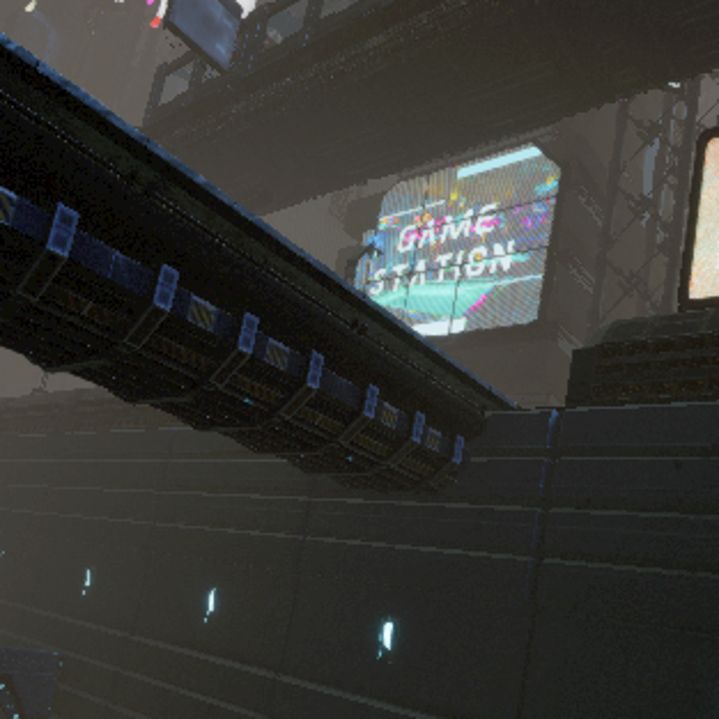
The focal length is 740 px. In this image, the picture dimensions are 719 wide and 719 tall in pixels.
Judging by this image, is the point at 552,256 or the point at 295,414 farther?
the point at 552,256

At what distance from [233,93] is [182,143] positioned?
3340 millimetres

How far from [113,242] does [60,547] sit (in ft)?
57.4

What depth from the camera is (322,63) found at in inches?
968

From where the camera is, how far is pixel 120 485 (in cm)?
2230

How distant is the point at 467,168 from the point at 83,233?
26323mm

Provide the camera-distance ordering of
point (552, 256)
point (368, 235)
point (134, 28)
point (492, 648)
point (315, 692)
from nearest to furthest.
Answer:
point (492, 648) < point (315, 692) < point (552, 256) < point (368, 235) < point (134, 28)

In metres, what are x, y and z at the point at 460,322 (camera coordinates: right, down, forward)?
(4.04, -1.22, 30.00)

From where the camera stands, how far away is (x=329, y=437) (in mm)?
12138

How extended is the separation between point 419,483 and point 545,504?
7.94 feet

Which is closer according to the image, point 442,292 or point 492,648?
point 492,648

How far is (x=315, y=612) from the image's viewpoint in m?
15.6

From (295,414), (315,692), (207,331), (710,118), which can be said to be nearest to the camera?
(207,331)

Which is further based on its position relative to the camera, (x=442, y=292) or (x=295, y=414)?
(x=442, y=292)

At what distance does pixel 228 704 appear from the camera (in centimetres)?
1608

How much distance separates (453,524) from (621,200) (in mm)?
23306

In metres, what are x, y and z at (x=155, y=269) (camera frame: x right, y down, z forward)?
(-2.47, -0.99, 9.38)

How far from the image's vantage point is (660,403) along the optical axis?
12837mm

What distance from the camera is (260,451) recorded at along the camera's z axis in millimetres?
13176

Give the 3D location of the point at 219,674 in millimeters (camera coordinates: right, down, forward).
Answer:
(-3355, 7514, 16492)

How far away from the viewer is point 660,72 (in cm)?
2145

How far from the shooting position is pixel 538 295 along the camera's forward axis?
2807cm

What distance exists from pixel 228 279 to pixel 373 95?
16.3 metres
